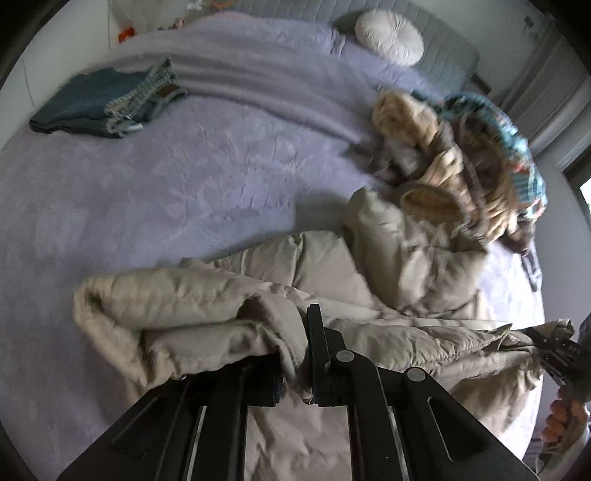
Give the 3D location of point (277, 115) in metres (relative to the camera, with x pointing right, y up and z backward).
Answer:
(-0.035, 0.253, -0.365)

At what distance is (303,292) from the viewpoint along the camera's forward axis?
0.681ft

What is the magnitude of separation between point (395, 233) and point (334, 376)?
0.647ft

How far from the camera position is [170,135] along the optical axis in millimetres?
283

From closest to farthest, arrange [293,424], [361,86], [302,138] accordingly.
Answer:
[293,424]
[302,138]
[361,86]

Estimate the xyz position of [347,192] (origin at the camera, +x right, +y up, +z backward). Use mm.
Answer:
(75, 91, -328)

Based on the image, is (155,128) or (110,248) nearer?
(110,248)

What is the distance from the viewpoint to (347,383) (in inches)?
2.71

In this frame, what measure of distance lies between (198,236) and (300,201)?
0.136 m

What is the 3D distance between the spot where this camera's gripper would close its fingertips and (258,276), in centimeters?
8.6

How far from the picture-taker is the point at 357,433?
4.7cm

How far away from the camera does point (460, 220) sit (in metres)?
0.291

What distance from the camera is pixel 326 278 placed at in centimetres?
22.1

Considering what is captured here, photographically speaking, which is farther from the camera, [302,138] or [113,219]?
[302,138]

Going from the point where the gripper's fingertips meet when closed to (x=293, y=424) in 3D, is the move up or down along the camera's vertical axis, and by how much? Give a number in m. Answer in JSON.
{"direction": "down", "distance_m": 0.102}

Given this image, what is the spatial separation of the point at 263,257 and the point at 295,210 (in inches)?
3.81

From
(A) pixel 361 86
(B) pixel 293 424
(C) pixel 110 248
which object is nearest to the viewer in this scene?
(B) pixel 293 424

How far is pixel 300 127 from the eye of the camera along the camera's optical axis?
36.8 centimetres

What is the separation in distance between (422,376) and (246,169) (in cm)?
29.9

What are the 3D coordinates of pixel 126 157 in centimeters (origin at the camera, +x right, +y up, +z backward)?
(-25.0, 14.1, -24.5)

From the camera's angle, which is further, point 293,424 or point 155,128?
point 155,128

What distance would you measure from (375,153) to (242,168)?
0.754 feet

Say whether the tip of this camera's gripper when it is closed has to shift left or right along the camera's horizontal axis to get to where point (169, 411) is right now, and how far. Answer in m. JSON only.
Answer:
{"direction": "left", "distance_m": 0.039}

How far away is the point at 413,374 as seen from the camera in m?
0.067

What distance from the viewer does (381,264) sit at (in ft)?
0.758

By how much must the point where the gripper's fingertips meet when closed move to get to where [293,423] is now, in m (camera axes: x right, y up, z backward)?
(-0.002, -0.101, -0.017)

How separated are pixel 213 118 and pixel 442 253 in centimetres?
40.8
